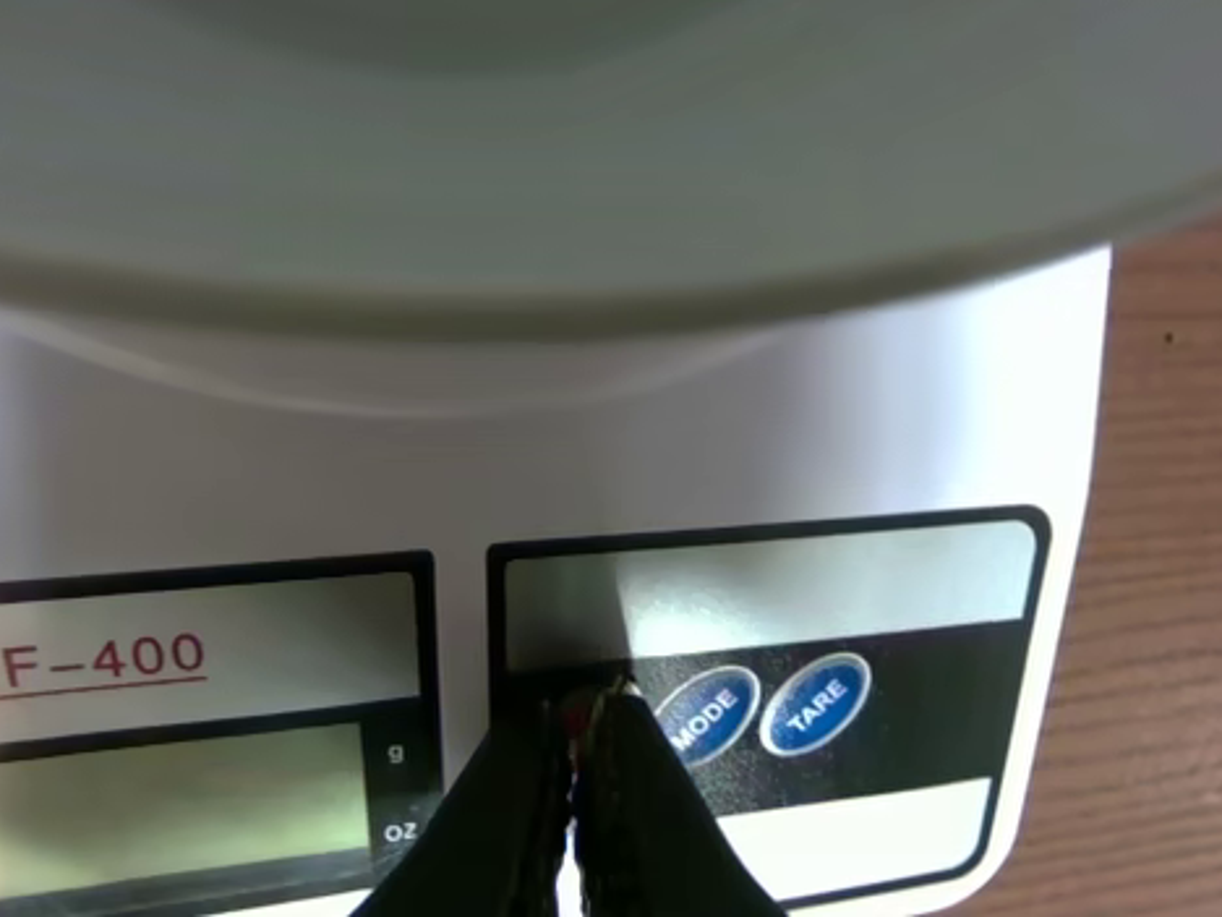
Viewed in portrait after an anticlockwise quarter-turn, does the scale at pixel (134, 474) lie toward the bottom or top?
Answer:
Bottom
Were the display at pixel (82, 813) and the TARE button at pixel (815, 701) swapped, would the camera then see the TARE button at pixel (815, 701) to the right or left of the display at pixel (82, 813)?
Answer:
Left
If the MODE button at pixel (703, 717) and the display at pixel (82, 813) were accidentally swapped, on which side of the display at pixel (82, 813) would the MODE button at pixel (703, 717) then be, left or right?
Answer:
Left
